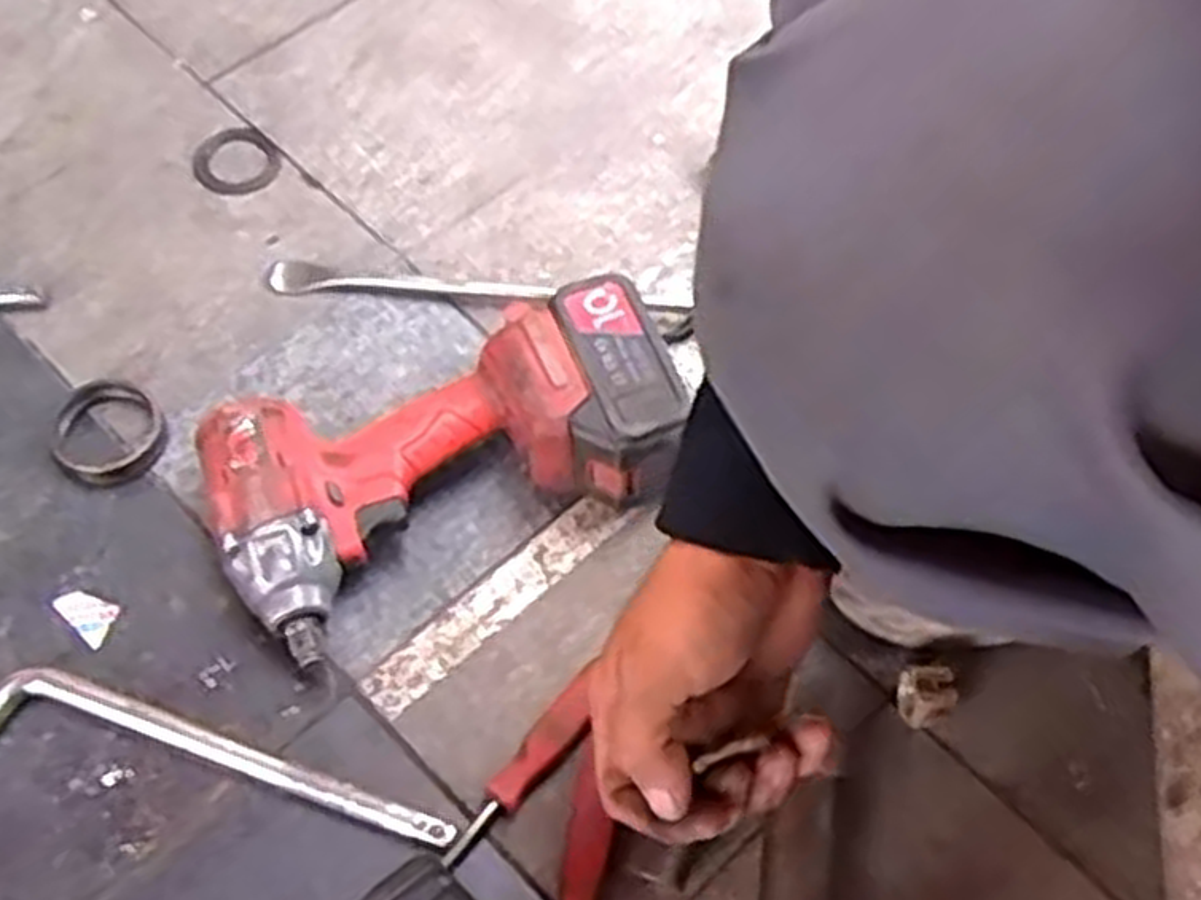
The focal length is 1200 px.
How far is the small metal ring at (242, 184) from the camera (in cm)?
76.6
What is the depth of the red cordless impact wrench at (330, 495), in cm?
63.6
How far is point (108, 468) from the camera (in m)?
0.67
